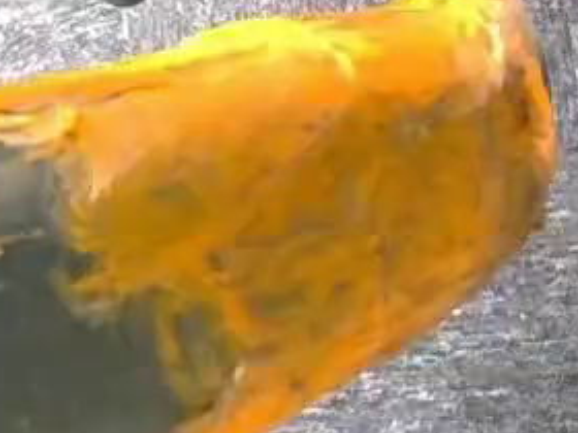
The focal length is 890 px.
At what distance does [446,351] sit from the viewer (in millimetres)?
641

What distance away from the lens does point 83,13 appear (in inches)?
32.53

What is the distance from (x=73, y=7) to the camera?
0.834m

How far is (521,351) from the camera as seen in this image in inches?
24.01

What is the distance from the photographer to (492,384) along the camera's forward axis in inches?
24.42
